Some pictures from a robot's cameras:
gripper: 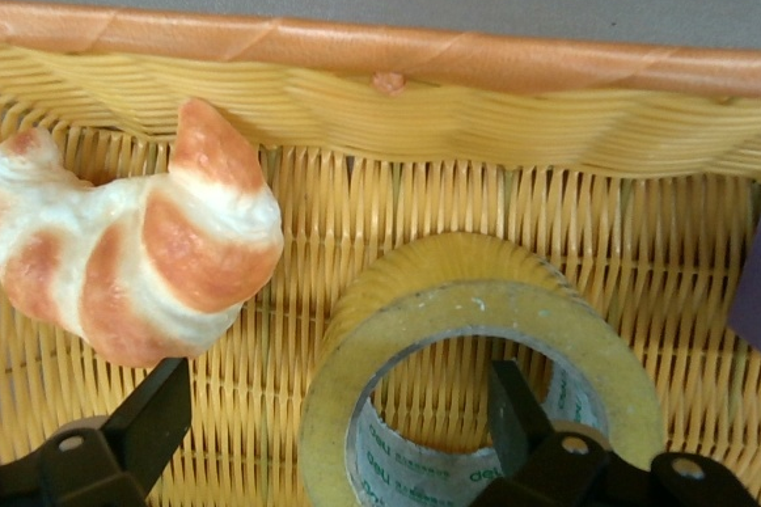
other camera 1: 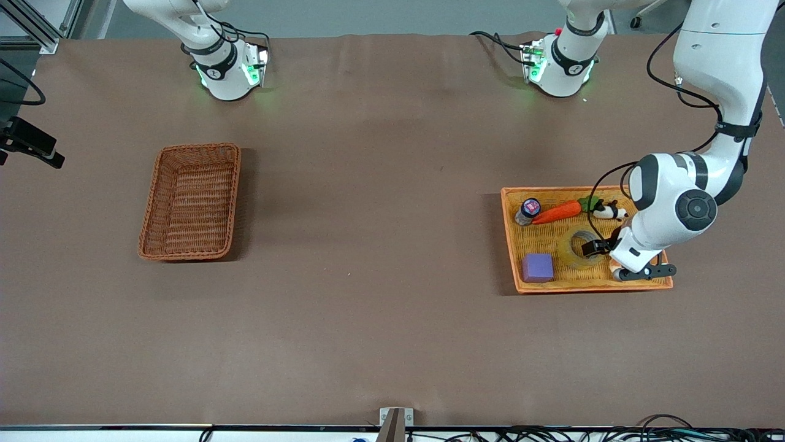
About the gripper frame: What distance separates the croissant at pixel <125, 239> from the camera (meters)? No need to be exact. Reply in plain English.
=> The croissant at pixel <125, 239> is at a depth of 0.15m.
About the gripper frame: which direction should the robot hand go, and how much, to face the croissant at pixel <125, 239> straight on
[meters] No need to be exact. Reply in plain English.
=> Depth aside, aligning with the croissant at pixel <125, 239> needs a move of 0.06m to the left and 0.05m up.
